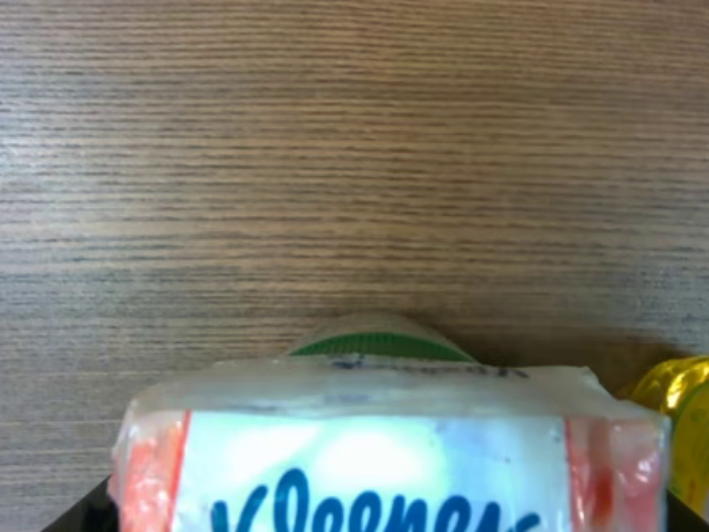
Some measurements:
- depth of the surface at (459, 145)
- 16.6 centimeters
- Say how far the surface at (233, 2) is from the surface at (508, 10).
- 8.6 centimeters
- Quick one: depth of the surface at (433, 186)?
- 16.6 centimeters
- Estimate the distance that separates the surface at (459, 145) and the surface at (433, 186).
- 1.6 centimeters
